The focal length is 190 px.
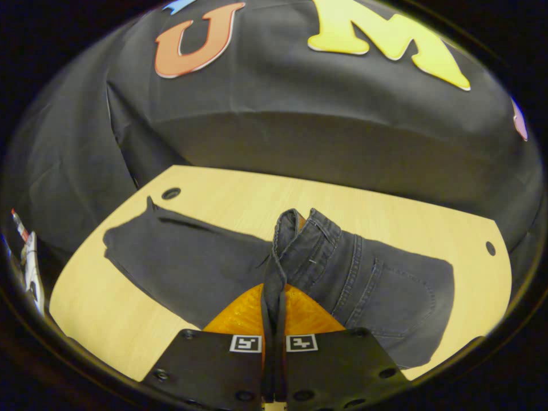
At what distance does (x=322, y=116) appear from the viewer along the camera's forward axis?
1.026 feet

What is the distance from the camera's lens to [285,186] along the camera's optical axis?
43.2 centimetres

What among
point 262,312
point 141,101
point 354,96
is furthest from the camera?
point 141,101

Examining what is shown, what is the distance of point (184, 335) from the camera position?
57 millimetres

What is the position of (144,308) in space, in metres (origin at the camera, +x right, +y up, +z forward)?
(-0.189, -0.169, 0.172)

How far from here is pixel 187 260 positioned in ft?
0.806

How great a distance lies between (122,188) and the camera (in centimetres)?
50.1

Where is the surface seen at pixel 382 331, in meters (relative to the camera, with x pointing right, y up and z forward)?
(0.127, -0.164, 0.131)

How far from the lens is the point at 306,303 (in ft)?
0.338

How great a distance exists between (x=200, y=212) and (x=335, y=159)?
1.053 feet

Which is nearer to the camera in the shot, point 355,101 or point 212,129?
point 355,101

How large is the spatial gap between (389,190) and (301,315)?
1.356 feet

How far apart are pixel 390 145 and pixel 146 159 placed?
2.377ft

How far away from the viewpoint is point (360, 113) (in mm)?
279

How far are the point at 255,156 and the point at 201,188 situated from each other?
16.4 centimetres

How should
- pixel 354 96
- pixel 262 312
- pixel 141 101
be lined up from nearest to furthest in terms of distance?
1. pixel 262 312
2. pixel 354 96
3. pixel 141 101

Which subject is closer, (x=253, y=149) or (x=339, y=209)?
(x=339, y=209)

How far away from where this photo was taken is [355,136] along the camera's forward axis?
1.043 feet

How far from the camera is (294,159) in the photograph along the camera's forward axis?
41.4 cm

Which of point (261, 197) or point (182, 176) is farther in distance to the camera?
point (182, 176)

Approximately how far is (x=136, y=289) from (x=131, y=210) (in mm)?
266

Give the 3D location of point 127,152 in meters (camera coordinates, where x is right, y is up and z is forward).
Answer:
(-0.535, 0.225, 0.475)

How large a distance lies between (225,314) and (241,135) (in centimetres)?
41.2
